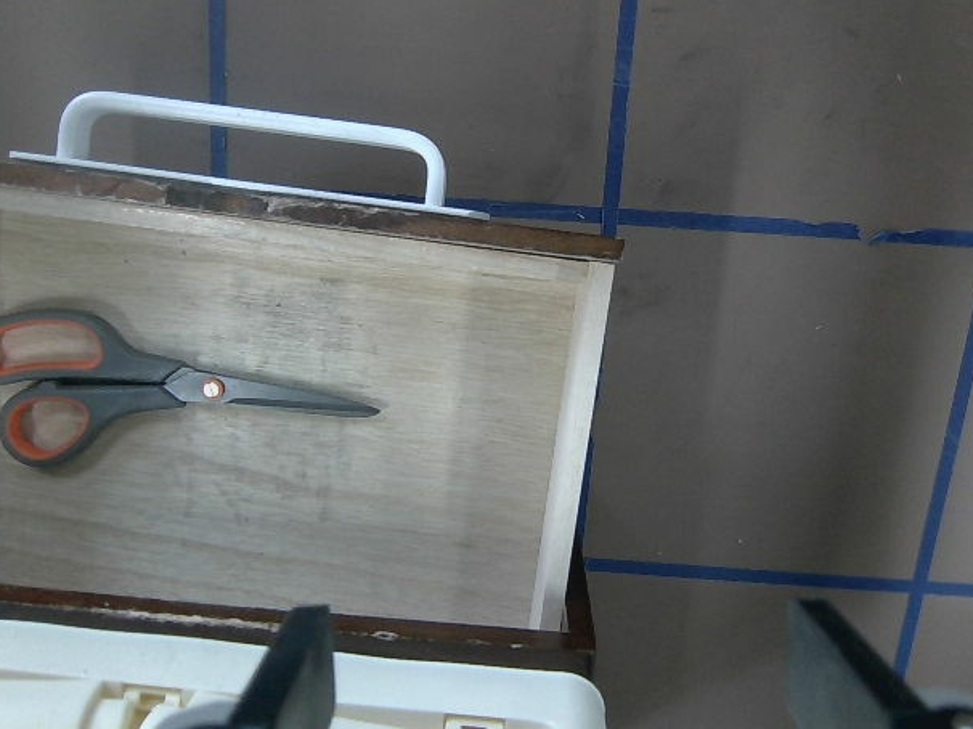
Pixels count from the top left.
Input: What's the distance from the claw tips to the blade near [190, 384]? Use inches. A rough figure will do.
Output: About 10in
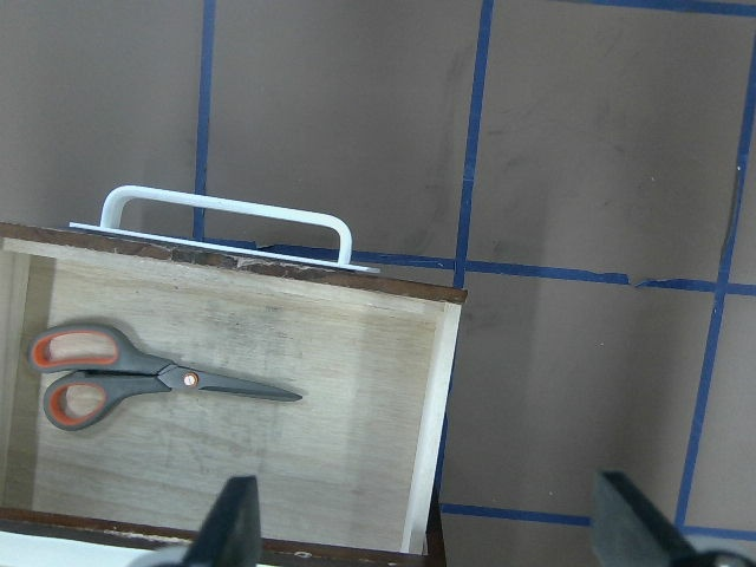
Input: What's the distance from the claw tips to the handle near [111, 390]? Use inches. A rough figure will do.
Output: About 12in
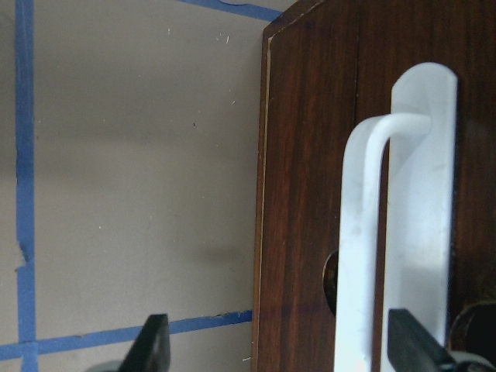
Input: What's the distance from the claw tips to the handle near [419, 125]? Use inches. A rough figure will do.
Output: About 4in
